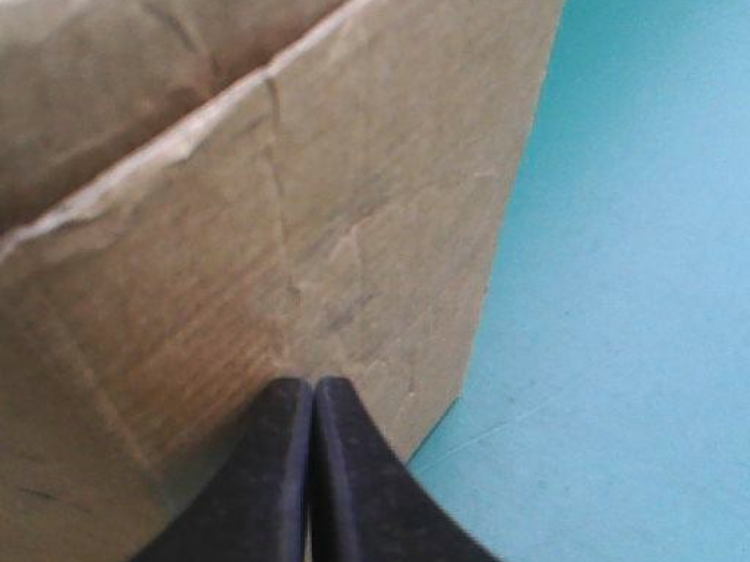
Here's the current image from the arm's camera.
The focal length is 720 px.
Query: How far would my fingertips travel in a straight line to get to the box at pixel (163, 167)?
A) 1.2 in
B) 0.6 in
C) 0.3 in
D) 2.5 in
Result: D) 2.5 in
